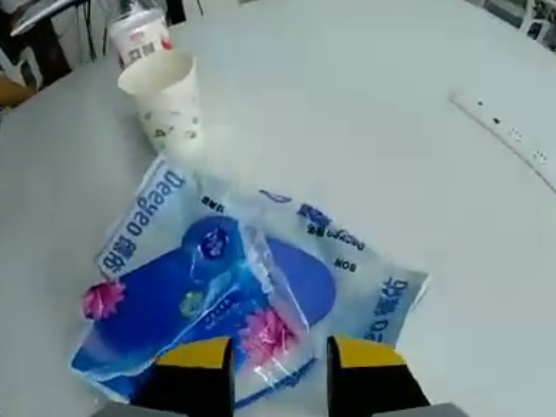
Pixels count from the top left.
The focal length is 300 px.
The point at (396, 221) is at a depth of 9 inches.
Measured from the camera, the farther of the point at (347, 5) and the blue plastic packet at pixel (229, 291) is the point at (347, 5).
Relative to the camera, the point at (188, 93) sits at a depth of 8 inches.
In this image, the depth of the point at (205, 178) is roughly 9 inches.
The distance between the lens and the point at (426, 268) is 8 inches.
